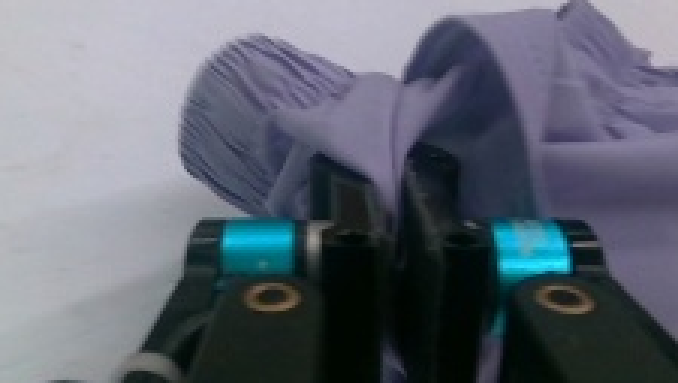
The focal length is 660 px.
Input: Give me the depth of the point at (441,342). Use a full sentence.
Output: In camera coordinates, the point at (441,342) has a depth of 0.085 m.
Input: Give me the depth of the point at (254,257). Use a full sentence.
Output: In camera coordinates, the point at (254,257) has a depth of 0.088 m.
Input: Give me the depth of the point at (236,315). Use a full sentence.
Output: In camera coordinates, the point at (236,315) has a depth of 0.071 m.
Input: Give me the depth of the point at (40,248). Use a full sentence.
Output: In camera coordinates, the point at (40,248) has a depth of 0.174 m.
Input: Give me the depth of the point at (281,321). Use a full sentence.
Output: In camera coordinates, the point at (281,321) has a depth of 0.071 m.
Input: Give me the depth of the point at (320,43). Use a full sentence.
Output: In camera coordinates, the point at (320,43) has a depth of 0.280 m.
